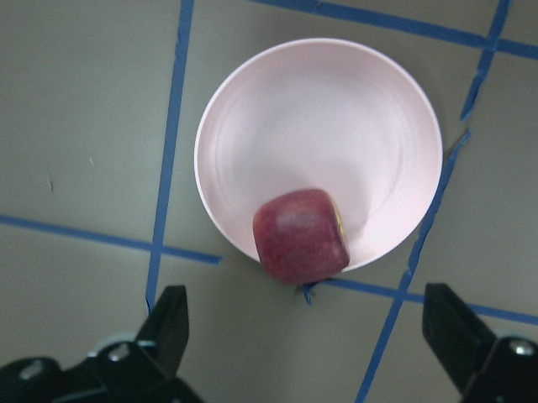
* **side shift to align with the plate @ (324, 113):** Right: 2.4 cm.
* **claw tip to the apple distance:** 13.5 cm.
* **lens-to-plate distance:** 32.8 cm.
